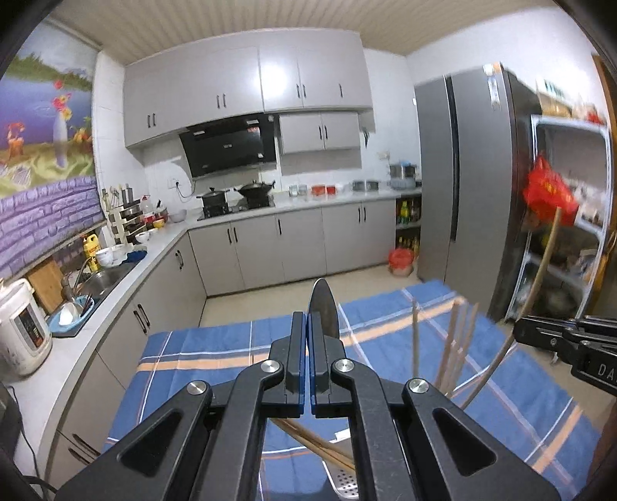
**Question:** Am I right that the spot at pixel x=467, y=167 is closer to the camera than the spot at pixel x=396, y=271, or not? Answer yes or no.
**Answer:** Yes

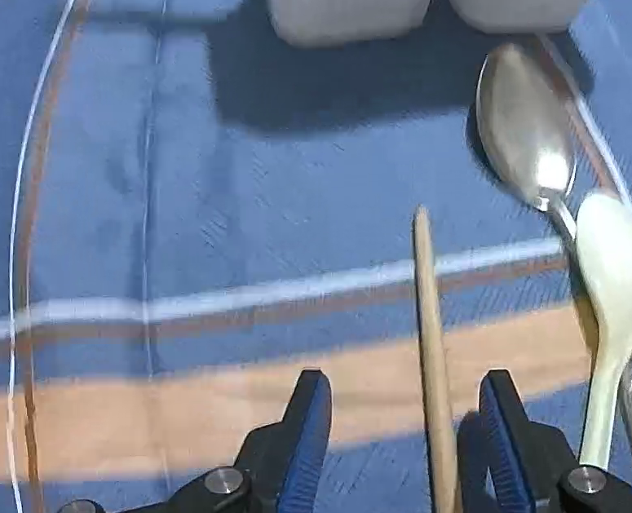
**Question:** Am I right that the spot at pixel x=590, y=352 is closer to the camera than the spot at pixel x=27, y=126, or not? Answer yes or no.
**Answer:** Yes

